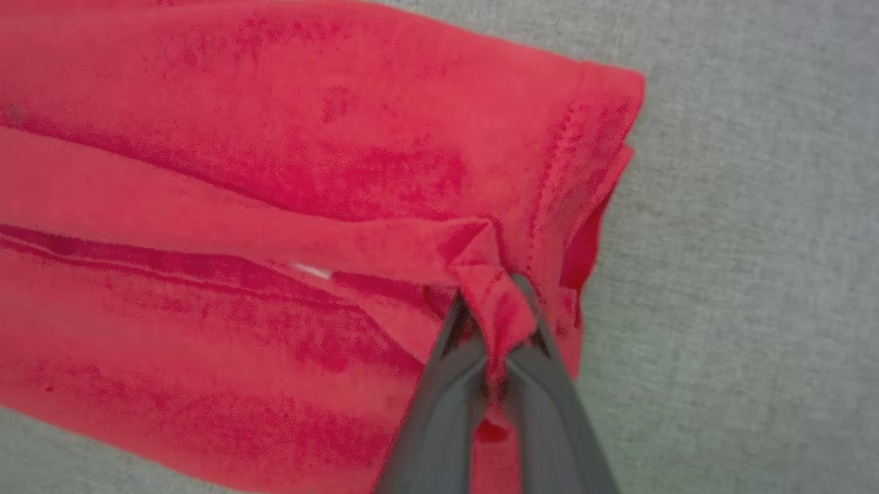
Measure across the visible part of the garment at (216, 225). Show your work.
Physical span ~ 13.4 cm
Opposite edges: (156, 461), (274, 0)
Span in pixels = sqrt((274 - 156)**2 + (461 - 0)**2) = 476 px
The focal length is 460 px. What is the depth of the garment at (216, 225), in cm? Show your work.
Depth = focal length * physical span / span in pixels = 460 * 13.4 / 476 = 12.9 cm
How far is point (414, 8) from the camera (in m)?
0.130
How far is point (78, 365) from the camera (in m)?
0.127
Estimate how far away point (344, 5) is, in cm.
11.9
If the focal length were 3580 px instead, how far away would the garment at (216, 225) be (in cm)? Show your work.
Depth = focal length * physical span / span in pixels = 3580 * 13.4 / 476 = 100.8 cm
